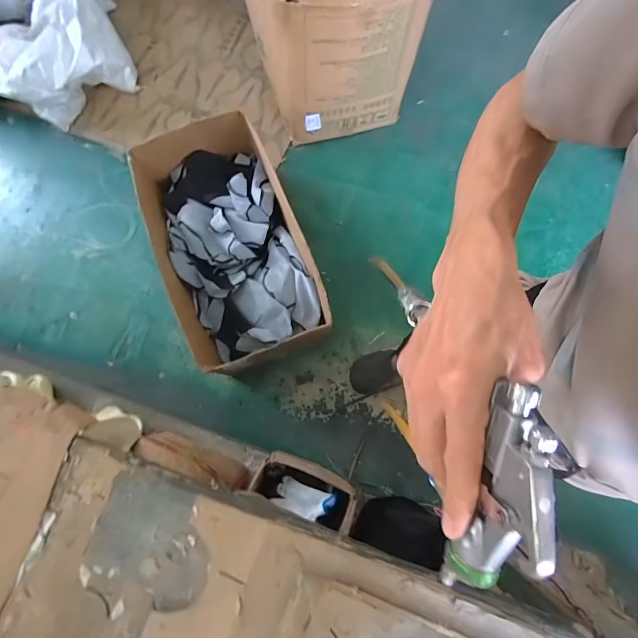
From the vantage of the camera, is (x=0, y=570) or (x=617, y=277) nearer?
(x=617, y=277)

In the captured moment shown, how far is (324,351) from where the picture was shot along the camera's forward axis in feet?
4.60

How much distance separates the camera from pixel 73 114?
1708mm

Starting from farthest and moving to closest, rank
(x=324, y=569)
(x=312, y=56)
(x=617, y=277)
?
(x=312, y=56)
(x=324, y=569)
(x=617, y=277)

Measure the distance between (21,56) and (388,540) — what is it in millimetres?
2260

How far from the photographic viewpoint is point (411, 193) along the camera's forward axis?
5.271 ft

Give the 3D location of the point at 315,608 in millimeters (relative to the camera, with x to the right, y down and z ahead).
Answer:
(-6, 430, 549)

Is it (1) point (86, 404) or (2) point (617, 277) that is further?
(1) point (86, 404)

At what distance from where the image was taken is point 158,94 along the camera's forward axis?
5.654 ft

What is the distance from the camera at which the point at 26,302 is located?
1.52m

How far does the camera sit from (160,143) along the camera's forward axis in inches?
51.66

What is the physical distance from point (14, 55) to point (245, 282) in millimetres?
1369

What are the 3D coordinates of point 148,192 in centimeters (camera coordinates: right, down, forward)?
(-59.9, -44.3, 129.6)

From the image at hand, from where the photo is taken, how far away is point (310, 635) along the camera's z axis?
53.6 cm

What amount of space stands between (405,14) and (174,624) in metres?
1.60

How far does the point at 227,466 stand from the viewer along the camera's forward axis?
1136 mm

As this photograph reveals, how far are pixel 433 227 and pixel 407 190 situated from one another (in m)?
0.20

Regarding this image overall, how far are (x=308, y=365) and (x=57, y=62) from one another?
5.267ft

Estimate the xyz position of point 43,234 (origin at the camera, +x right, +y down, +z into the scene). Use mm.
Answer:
(-1187, -361, 1585)

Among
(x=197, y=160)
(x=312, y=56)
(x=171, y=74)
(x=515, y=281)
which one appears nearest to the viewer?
(x=515, y=281)

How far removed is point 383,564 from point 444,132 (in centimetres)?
170.7

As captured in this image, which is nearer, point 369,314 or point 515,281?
point 515,281

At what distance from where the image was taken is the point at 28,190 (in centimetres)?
163.6
